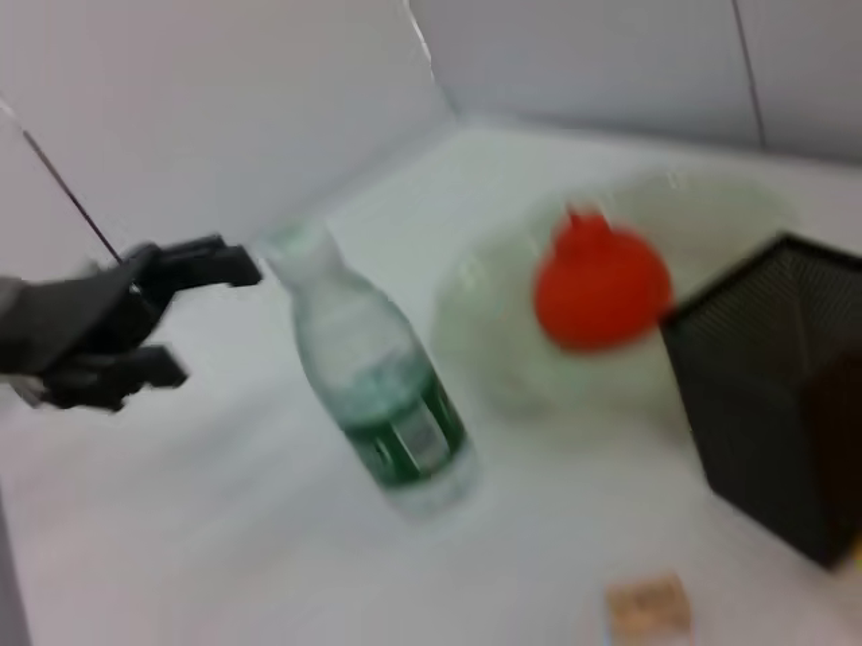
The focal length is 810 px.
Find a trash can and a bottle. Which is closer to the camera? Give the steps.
Trash can: at (764, 349), depth ≈ 30.7 cm
Bottle: at (369, 370), depth ≈ 39.2 cm
Compare the depths: 30.7 < 39.2
Closer: trash can
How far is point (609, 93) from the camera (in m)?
0.733
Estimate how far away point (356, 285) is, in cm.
38.9
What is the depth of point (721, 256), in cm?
51.1
